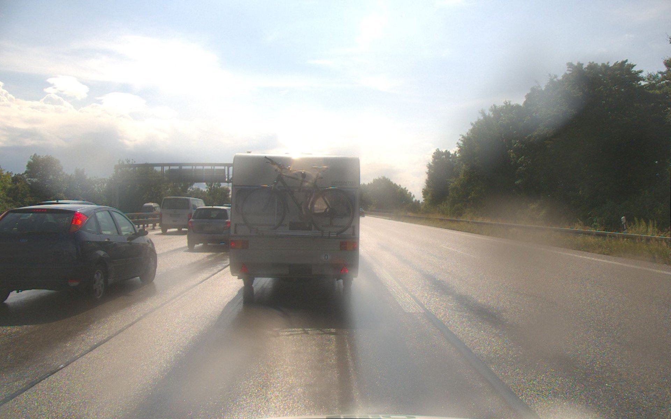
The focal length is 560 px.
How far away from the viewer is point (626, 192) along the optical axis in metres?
27.3

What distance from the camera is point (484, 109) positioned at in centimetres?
4829

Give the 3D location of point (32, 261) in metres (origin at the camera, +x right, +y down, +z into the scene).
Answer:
(-4.21, 0.72, 7.70)

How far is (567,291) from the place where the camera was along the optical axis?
34.7ft

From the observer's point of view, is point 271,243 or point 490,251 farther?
point 490,251

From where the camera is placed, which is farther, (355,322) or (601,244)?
(601,244)

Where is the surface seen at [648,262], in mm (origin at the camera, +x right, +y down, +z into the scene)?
(9363, 1633, 17157)

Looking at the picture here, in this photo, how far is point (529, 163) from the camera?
36.3m

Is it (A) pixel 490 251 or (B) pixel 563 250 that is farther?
(B) pixel 563 250

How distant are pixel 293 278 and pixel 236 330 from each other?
1258 mm

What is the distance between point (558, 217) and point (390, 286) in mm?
25109

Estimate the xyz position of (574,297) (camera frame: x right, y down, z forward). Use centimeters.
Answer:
(408, 153, 985)

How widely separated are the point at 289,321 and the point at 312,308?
107cm

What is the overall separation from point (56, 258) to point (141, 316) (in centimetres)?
138

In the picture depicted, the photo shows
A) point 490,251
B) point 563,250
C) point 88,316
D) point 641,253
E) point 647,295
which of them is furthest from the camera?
point 563,250

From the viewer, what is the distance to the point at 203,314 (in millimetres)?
7924

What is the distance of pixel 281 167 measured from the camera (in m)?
8.75

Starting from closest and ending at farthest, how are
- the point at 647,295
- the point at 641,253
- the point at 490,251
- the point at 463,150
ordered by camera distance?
1. the point at 647,295
2. the point at 641,253
3. the point at 490,251
4. the point at 463,150

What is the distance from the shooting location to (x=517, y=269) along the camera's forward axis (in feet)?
47.2

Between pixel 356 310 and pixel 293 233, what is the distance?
1.58 metres

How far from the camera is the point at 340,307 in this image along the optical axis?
29.8 feet

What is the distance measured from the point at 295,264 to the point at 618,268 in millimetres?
10113

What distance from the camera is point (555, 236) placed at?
25.9m
